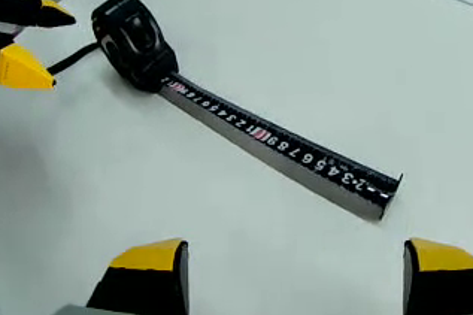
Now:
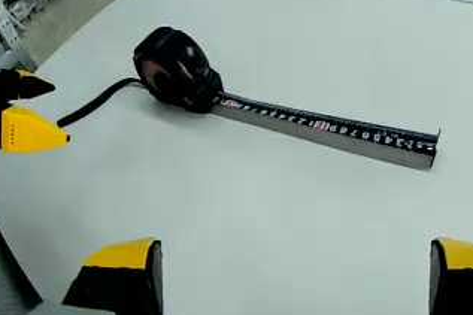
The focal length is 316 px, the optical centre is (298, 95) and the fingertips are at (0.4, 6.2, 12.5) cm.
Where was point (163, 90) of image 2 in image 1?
[114, 60]
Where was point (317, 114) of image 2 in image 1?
[260, 118]
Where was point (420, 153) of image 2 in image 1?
[368, 200]
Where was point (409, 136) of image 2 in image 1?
[362, 173]
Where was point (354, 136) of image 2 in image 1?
[292, 157]
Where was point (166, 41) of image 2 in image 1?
[118, 7]
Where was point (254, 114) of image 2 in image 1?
[196, 104]
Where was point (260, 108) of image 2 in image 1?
[204, 98]
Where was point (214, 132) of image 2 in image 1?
[157, 115]
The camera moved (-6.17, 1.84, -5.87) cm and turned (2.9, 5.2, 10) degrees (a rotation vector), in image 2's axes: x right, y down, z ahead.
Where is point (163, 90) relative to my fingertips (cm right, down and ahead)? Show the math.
In image 1: (114, 60)
Lens distortion: too large to triangulate
Depth ≈ 32.1 cm
Right of the camera ≈ -14.7 cm
Down from the camera ≈ -0.6 cm
From the fingertips = (right, down, depth) − fingertips = (-14.7, -0.6, 32.1) − (0.4, 6.2, 12.5) = (-15.1, -6.8, 19.6) cm
Between the fingers? no
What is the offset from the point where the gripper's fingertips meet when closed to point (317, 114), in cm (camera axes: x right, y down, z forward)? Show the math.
In image 1: (260, 118)
Lens distortion: small
With the camera's turn undone = (260, 118) rotated by (-2.9, -5.2, -10) degrees = (236, 143)
Disparity in x = 236 − 317 = -81 px
Pixels from centre = 236 − 298 = -62 px
Depth = (focal length × move right − pixels from centre × move ahead) / disparity = (316 × (-6.17) − (-62) × (-5.87)) / (-81) = (-1949.72 − 363.94) / (-81) = -2313.66 / (-81) = 28.6 cm
Right of the camera = (x − centre x) × depth / focal length = (317 − 298) × 28.6 / 316 = 1.7 cm
Down from the camera = (y − centre y) × depth / focal length = (114 − 95) × 28.6 / 316 = 1.7 cm
From the fingertips = (right, down, depth) − fingertips = (1.7, 1.7, 28.6) − (0.4, 6.2, 12.5) = (1.3, -4.5, 16.1) cm
Between the fingers? no
